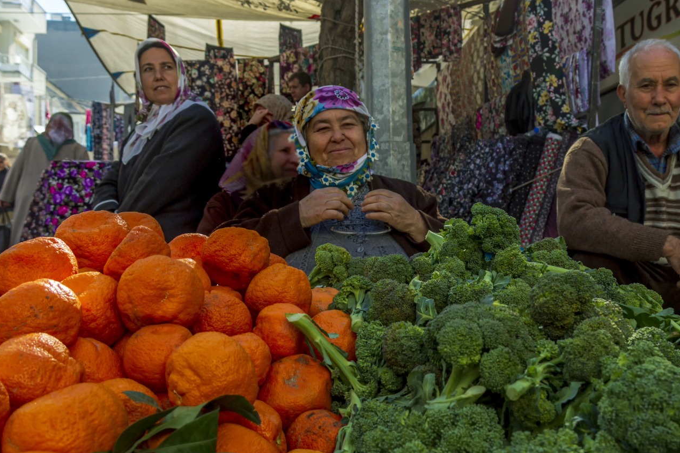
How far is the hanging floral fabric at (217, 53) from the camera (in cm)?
725.0
